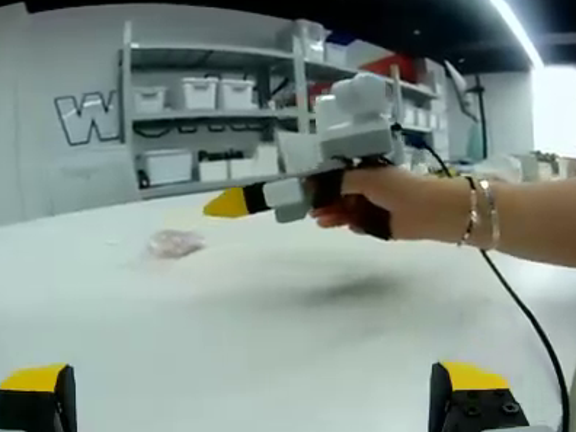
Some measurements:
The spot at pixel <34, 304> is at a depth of 0.23 m.
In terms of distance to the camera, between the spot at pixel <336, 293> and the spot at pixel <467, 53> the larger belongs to the spot at pixel <467, 53>.
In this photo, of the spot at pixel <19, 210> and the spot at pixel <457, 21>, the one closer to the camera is the spot at pixel <19, 210>.
